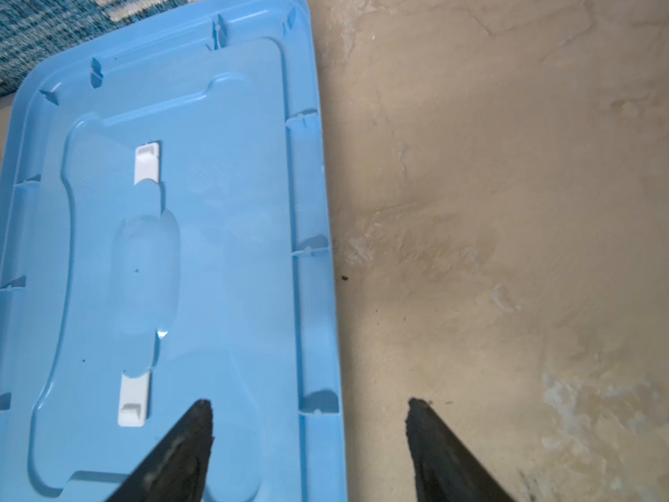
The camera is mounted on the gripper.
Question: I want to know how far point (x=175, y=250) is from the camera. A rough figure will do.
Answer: approximately 179 millimetres

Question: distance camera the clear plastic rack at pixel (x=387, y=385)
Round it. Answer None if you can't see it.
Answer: None

